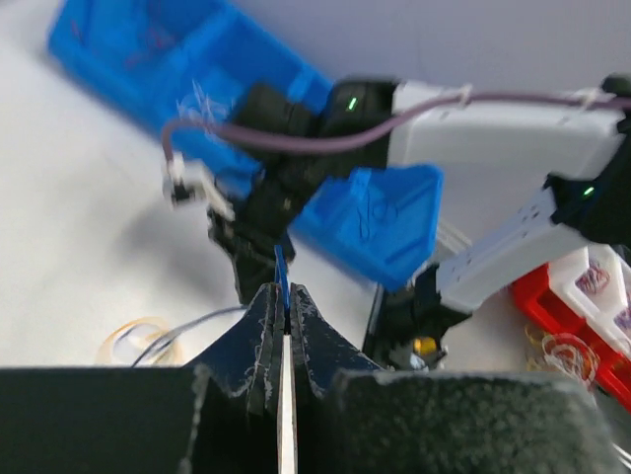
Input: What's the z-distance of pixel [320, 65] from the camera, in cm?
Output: 75.4 cm
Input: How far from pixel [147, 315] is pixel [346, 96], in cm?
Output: 33.3 cm
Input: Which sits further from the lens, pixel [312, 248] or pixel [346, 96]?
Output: pixel [312, 248]
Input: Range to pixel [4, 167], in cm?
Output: 47.9 cm
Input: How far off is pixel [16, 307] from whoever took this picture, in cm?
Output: 42.3 cm
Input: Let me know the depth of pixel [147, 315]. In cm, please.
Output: 49.4 cm
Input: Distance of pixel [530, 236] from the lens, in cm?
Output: 45.6 cm
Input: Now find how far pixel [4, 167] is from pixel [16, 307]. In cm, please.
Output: 17.4 cm
